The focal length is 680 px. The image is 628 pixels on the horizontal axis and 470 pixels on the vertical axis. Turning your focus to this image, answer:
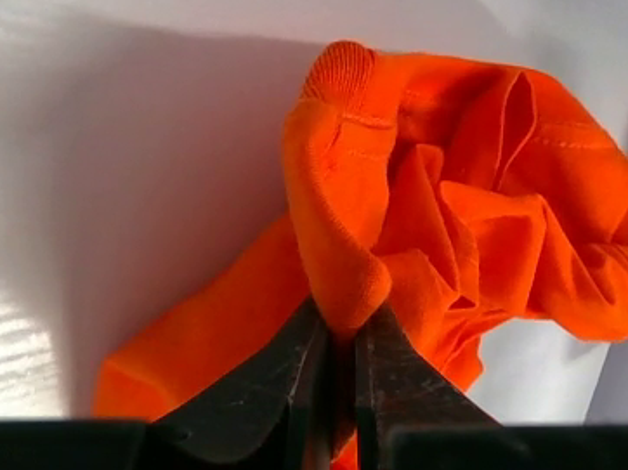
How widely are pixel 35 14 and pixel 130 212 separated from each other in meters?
0.056

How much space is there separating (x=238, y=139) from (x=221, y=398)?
12.9cm

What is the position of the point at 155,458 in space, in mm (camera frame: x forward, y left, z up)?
(40, 9, -13)

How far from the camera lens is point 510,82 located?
0.248m

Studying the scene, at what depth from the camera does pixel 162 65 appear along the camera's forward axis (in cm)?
17.9

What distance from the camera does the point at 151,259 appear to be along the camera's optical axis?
197 millimetres

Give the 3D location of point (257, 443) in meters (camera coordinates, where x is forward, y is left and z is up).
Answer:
(0.070, 0.006, -0.021)

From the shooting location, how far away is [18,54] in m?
0.150

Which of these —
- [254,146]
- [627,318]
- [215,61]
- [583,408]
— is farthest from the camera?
[583,408]

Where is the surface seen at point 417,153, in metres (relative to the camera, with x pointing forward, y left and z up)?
(0.232, -0.036, 0.028)

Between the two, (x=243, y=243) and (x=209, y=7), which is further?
(x=243, y=243)

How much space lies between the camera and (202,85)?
19.1cm

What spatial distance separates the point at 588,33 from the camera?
0.401 m

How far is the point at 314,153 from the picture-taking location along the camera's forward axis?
151 millimetres

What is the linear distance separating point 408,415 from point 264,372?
0.025m

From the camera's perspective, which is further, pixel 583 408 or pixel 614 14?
pixel 583 408

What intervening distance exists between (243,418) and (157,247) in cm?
12.3

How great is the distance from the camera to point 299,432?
7.9 cm

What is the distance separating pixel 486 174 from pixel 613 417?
704 mm

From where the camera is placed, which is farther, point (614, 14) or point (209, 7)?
point (614, 14)

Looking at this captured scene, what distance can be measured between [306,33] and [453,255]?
0.084 meters

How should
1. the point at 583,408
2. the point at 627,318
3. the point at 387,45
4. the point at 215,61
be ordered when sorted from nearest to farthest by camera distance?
the point at 215,61
the point at 387,45
the point at 627,318
the point at 583,408

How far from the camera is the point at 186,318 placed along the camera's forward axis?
19.7cm
